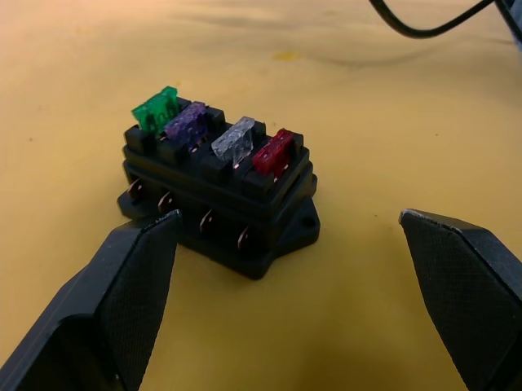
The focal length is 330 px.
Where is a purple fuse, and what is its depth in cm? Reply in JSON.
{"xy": [188, 129], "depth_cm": 11.4}
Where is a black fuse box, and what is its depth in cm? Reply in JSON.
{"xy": [247, 217], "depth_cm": 10.3}
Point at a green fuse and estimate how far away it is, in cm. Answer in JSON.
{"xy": [160, 109], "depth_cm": 11.9}
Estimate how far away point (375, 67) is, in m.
0.220
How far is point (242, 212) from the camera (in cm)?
10.3
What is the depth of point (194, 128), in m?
0.117
